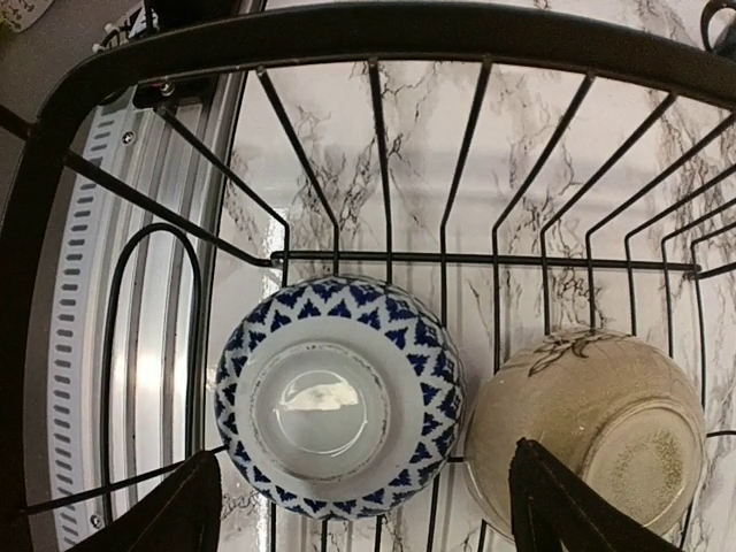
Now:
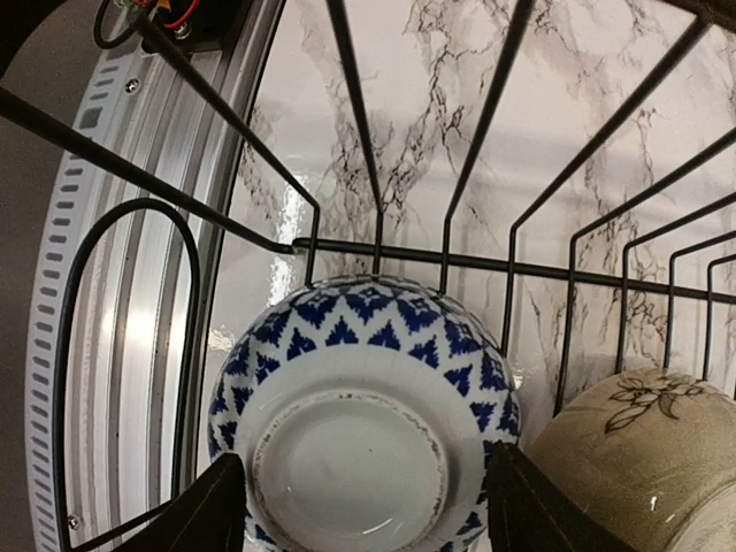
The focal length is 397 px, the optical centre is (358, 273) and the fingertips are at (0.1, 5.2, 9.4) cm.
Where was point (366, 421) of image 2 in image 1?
[327, 366]
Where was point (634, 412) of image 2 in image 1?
[552, 357]
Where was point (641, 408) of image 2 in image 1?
[557, 354]
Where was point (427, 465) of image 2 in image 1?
[373, 394]
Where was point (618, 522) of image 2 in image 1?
[544, 443]
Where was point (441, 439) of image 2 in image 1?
[381, 375]
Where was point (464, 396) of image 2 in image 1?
[401, 349]
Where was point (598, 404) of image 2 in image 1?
[525, 357]
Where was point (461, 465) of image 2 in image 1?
[402, 397]
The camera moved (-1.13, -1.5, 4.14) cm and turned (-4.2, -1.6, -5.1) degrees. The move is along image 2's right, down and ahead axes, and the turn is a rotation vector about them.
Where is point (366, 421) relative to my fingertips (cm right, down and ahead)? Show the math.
Match in image 1: (327, 366)
Lens distortion: small
With the camera's turn undone = (327, 366) rotated by (4.2, 1.6, 5.1) degrees = (332, 333)
Shift in y = 333 - 421 = -88 px
Pixels from centre = 333 - 273 = 60 px
Depth = (focal length · move down - pixels from centre · move ahead) / shift = (397 · (-1.5) - 60 · 4.14) / (-88) = (-595.5 - 248.4) / (-88) = -843.9 / (-88) = 9.6 cm
Right of the camera ≈ 0.2 cm
Down from the camera ≈ 3.8 cm
Offset = (right, down, depth) - fingertips = (0.2, 3.8, 9.6) - (0.1, 5.2, 9.4) = (0.1, -1.4, 0.2) cm
Between the fingers? maybe
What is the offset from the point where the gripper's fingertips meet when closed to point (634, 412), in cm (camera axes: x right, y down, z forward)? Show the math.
Match in image 1: (552, 357)
Lens distortion: too large to triangulate
Estimated depth ≈ 10.2 cm
Right of the camera ≈ 8.9 cm
Down from the camera ≈ 4.5 cm
Offset = (right, down, depth) - fingertips = (8.9, 4.5, 10.2) - (0.1, 5.2, 9.4) = (8.8, -0.7, 0.8) cm
Between the fingers? no
